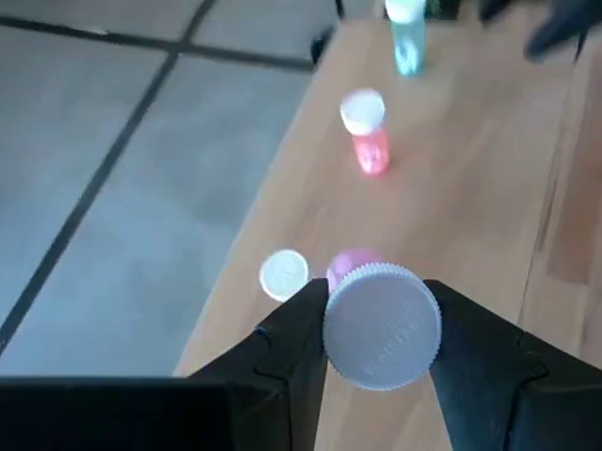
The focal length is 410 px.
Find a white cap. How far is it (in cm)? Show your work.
Location: (383, 325)
Opposite edges: (382, 263), (382, 390)
Span in pixels = 390 - 263 = 127 px
Physical span ≈ 2.8 cm
Distance from the camera = focal length * physical span / span in pixels = 410 * 2.8 / 127 = 9.0 cm
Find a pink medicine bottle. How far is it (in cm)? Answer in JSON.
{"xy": [363, 104], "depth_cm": 24.8}
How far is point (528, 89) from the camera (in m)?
0.299
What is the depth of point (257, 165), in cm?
152.0
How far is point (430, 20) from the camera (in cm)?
34.3
